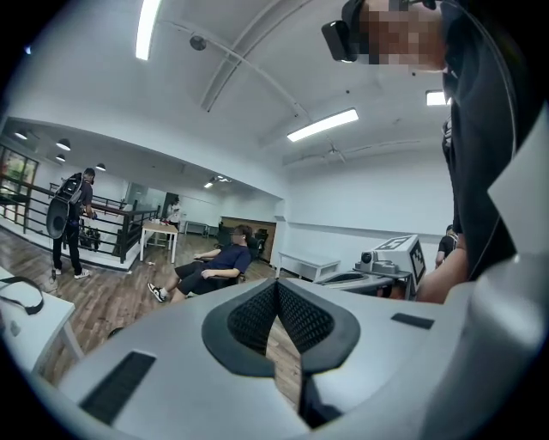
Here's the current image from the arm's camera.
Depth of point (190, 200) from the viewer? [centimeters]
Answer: The depth is 529.4 centimeters.
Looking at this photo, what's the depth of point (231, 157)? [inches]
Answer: Close to 104.2 inches.
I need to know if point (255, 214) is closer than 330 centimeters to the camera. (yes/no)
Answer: no
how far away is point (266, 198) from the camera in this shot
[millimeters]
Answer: Around 4722 millimeters.
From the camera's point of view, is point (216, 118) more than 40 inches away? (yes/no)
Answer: yes
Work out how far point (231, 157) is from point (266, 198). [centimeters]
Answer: 227.4 centimeters
